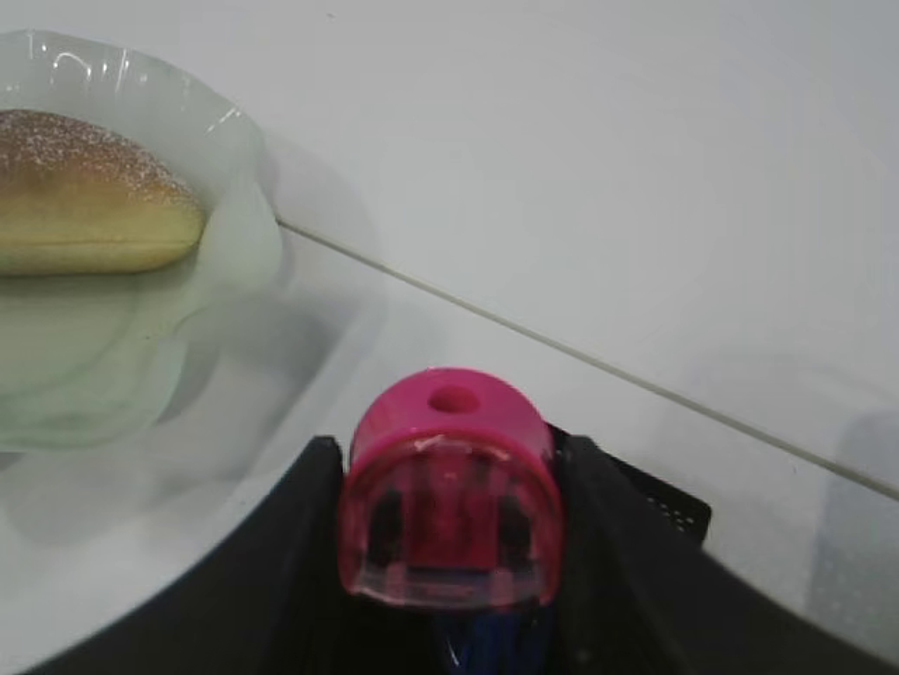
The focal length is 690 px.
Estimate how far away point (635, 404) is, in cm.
29.5
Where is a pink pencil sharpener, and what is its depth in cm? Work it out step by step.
Pixel: (450, 492)
Opposite edges: (450, 369), (450, 608)
Apparent span = 608 − 369 = 239 px
Real span ≈ 3.9 cm
Distance from the camera = focal length × real span / apparent span = 690 × 3.9 / 239 = 11.3 cm
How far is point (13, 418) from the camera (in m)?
0.258
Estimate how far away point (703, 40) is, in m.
0.466
